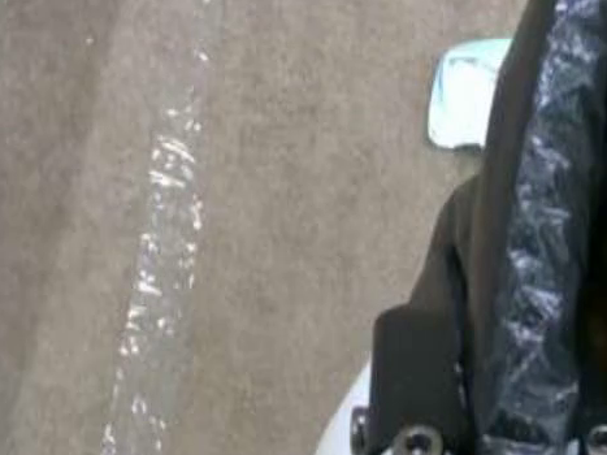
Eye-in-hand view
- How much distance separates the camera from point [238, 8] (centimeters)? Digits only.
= 68.8
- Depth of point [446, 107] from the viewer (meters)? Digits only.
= 0.627
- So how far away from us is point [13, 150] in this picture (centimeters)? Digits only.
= 61.1
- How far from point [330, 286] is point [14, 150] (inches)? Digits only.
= 11.5
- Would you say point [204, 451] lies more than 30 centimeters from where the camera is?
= Yep
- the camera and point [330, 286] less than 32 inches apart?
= Yep
